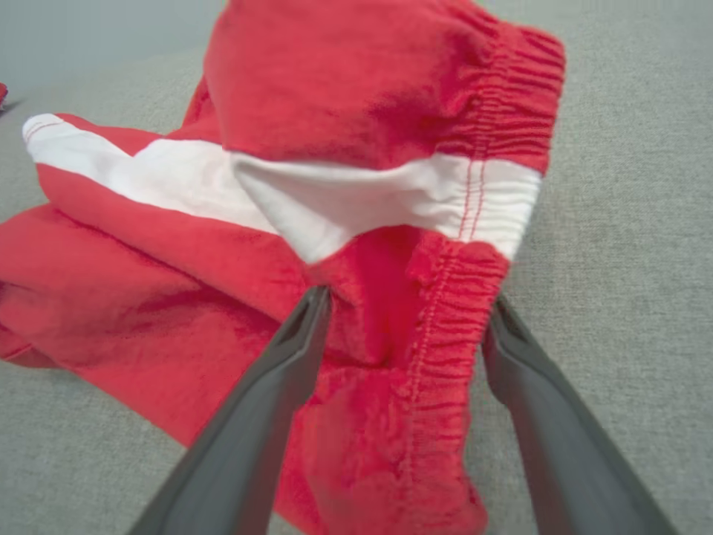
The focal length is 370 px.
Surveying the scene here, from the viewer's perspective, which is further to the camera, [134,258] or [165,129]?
[165,129]

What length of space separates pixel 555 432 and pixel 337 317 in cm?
6.3

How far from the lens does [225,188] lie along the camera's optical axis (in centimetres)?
13.3

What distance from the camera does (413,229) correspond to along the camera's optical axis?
0.097 meters

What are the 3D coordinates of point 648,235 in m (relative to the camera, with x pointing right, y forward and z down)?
(0.110, 0.126, -0.012)

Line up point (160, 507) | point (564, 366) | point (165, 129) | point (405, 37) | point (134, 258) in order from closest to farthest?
point (160, 507)
point (405, 37)
point (564, 366)
point (134, 258)
point (165, 129)

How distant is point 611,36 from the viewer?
212mm

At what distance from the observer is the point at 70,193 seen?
0.483ft

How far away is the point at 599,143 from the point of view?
15.7cm

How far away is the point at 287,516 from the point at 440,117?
12.0 cm

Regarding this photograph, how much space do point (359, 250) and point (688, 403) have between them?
10.7cm

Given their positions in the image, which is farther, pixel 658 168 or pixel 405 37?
pixel 658 168

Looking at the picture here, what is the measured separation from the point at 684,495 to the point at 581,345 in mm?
47

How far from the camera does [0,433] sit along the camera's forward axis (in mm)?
160

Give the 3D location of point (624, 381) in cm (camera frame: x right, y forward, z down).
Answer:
(8.3, 10.5, 3.5)

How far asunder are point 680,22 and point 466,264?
0.275m

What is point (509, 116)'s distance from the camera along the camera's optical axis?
80 millimetres

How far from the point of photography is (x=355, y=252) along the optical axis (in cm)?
10.1

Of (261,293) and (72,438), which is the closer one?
(261,293)

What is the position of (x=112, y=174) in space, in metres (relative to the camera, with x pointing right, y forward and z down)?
(-0.099, 0.155, -0.038)

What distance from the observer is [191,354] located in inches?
5.29

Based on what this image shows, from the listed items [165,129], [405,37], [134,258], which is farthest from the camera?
[165,129]

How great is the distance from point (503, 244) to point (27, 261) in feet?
0.501
